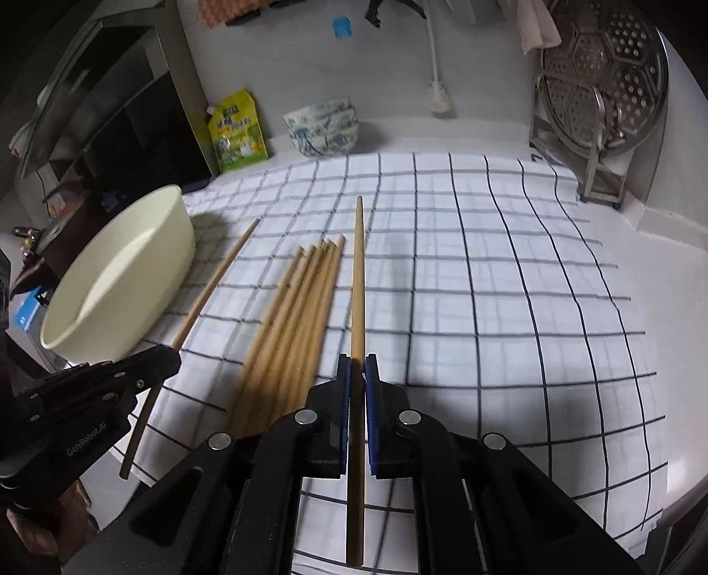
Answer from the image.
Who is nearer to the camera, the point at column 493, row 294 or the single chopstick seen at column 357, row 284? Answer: single chopstick seen at column 357, row 284
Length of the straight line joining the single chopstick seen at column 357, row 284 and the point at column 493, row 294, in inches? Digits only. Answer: 4.4
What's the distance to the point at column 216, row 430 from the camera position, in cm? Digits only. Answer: 15.9
